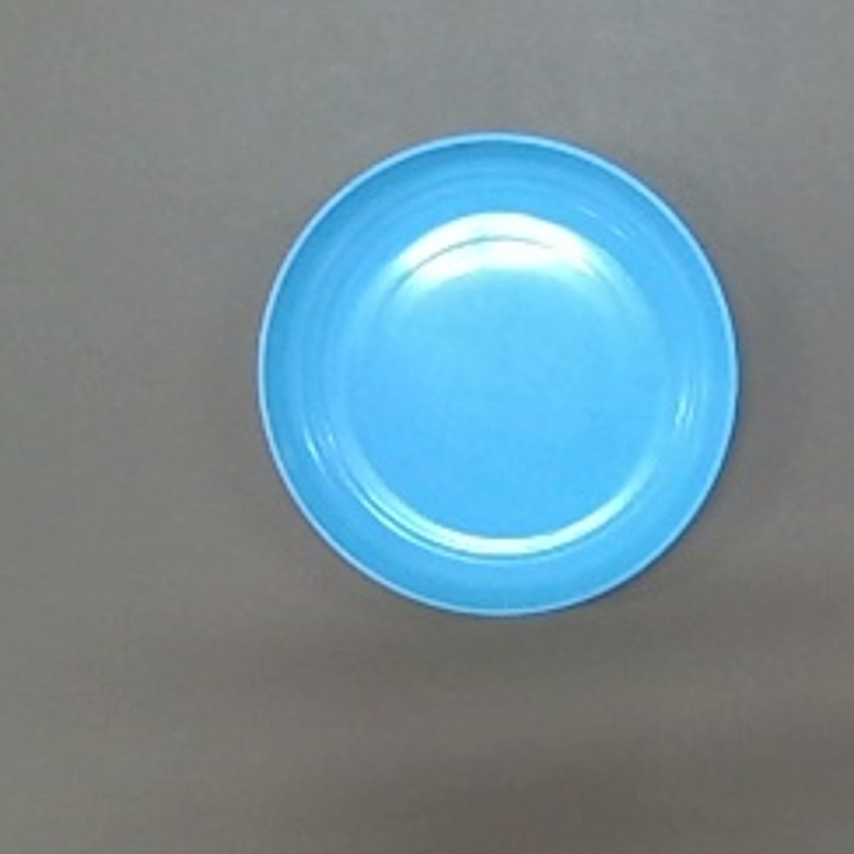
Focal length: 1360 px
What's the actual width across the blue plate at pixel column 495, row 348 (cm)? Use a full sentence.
The breadth of the blue plate at pixel column 495, row 348 is about 19.7 cm.

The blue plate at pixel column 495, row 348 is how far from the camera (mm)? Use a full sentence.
In camera coordinates, the blue plate at pixel column 495, row 348 has a depth of 573 mm.

